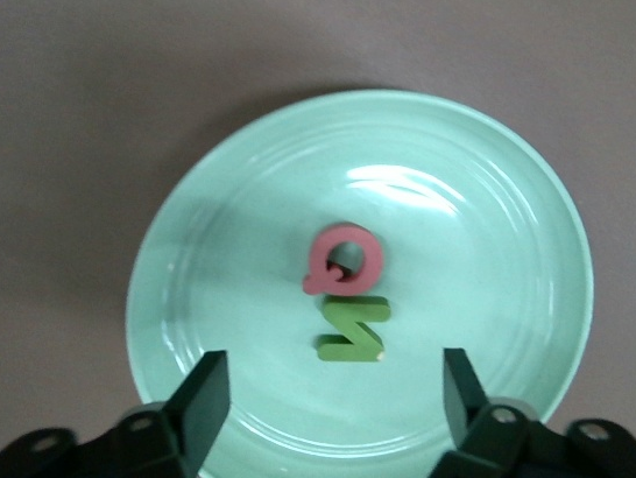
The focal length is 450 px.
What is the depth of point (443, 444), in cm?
22.2
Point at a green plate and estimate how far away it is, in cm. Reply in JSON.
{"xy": [502, 211], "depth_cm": 20.0}
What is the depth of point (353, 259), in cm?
19.9
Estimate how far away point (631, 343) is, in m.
0.24
